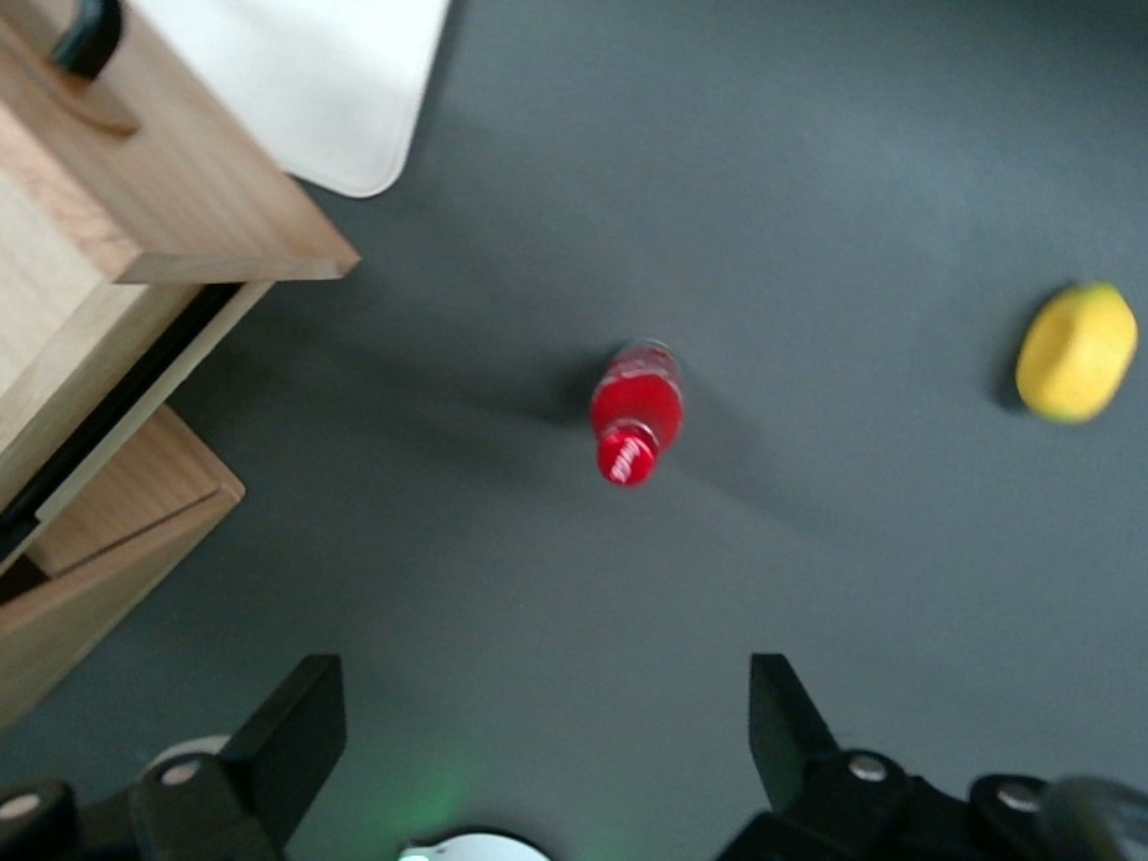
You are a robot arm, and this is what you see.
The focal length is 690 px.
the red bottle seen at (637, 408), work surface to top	18.7 cm
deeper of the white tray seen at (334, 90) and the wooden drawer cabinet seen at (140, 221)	the white tray
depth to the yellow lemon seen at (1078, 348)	41.2 cm
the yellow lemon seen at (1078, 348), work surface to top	5.2 cm
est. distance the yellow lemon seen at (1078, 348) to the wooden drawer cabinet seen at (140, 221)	48.0 cm
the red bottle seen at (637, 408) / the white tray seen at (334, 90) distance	31.9 cm
